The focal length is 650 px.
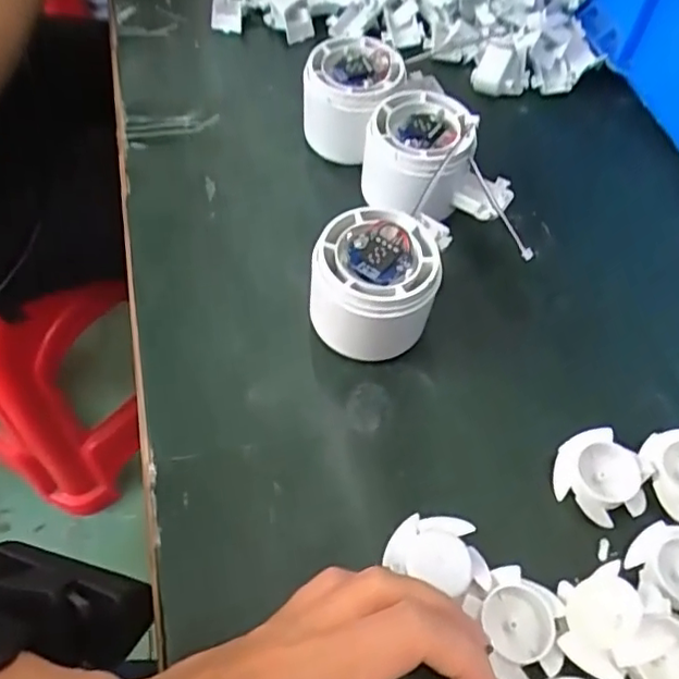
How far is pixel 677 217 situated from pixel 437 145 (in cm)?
16.9

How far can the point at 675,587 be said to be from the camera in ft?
0.889

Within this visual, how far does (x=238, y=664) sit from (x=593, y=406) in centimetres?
20.1

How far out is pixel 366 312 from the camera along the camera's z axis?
0.923 ft

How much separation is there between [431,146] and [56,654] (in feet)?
0.946

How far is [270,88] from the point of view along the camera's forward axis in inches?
17.30

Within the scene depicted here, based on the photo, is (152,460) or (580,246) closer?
(152,460)

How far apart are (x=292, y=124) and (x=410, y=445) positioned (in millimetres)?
228

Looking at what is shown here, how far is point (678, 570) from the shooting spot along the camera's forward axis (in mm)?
270

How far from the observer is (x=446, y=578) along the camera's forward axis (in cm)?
25.8

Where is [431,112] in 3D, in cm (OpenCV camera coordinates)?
(5.0, -12.4, 35.5)

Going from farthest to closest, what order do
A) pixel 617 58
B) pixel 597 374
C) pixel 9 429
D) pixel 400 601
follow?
pixel 9 429
pixel 617 58
pixel 597 374
pixel 400 601

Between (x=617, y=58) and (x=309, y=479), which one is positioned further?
(x=617, y=58)

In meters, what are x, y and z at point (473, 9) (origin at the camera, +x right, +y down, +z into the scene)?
(0.096, -0.236, 0.463)

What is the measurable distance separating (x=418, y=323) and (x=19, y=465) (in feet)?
2.583

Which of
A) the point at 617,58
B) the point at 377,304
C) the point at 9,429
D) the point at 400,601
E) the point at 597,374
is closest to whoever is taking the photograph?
the point at 400,601

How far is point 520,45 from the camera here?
442mm

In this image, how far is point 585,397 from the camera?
0.317 meters

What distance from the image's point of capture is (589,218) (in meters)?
0.401

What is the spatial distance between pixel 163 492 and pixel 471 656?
0.142 metres

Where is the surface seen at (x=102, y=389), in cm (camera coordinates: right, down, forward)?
(-44.3, 9.3, 121.5)

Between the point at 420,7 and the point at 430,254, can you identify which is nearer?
the point at 430,254

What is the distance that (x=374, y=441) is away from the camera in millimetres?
297
